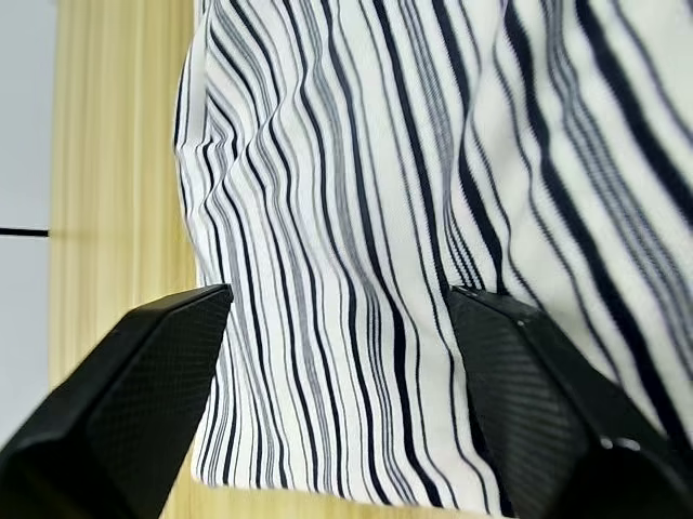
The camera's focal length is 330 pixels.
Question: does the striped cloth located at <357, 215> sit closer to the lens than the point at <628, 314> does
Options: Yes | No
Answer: No

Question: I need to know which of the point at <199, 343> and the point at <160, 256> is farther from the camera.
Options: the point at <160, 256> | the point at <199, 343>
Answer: the point at <160, 256>

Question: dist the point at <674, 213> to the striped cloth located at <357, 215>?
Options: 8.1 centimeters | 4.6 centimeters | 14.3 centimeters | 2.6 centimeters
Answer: 8.1 centimeters

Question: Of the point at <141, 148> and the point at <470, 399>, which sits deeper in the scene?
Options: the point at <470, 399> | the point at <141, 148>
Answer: the point at <141, 148>

